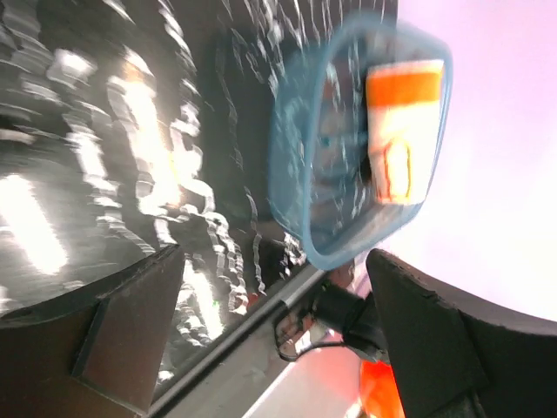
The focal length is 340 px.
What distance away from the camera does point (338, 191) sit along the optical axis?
49.9cm

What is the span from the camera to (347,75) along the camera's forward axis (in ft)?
1.435

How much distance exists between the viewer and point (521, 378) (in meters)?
0.057

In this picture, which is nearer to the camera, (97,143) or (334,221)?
(97,143)

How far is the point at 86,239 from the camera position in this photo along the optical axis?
0.797 ft

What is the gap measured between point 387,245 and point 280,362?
13.65 inches

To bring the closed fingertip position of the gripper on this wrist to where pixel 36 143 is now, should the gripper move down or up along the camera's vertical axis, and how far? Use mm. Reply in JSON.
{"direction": "up", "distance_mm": 61}

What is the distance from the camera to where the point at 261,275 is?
1.353 ft

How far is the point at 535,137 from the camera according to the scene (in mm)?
509

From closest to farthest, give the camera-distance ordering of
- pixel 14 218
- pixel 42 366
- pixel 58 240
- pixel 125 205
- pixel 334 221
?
pixel 42 366, pixel 14 218, pixel 58 240, pixel 125 205, pixel 334 221

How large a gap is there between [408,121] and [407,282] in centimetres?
39.9

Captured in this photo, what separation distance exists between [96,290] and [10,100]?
0.166 m

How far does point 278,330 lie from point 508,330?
42.9cm

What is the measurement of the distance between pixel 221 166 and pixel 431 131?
303 millimetres

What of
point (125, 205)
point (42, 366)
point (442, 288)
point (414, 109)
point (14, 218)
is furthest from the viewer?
point (414, 109)

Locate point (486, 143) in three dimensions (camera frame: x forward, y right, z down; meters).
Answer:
(0.557, 0.343, -0.114)

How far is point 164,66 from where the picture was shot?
252mm

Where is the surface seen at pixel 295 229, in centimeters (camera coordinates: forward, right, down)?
(43.1, 2.0, 2.2)

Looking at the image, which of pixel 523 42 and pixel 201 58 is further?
pixel 523 42

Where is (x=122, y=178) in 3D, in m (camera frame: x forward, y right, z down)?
(0.251, -0.117, -0.025)

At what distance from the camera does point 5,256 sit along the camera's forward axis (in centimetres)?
20.8

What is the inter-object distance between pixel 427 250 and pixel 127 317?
725mm

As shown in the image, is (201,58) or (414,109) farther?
(414,109)

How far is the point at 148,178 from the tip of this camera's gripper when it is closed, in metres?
0.162

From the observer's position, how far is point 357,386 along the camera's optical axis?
0.813 meters

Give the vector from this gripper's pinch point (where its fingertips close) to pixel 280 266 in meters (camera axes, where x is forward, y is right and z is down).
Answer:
(0.289, 0.003, 0.050)

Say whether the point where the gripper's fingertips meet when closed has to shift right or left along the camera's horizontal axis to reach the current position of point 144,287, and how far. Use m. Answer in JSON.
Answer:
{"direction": "left", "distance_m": 0.041}
